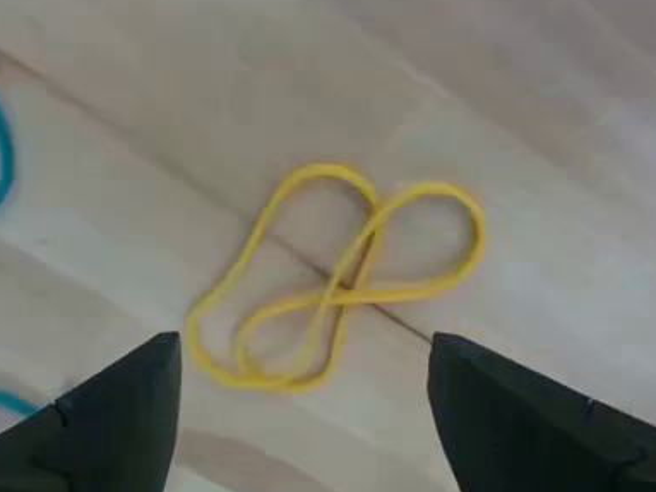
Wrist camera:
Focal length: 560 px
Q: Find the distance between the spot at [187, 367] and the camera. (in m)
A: Around 0.152 m.
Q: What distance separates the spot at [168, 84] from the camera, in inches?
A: That's 4.6 in.
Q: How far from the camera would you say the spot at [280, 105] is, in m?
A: 0.120 m, roughly.
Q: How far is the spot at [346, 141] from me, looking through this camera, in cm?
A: Depth: 12.3 cm.
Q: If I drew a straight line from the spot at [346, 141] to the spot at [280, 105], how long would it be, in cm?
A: Straight line: 1.6 cm.
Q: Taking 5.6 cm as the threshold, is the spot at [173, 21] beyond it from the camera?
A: Yes
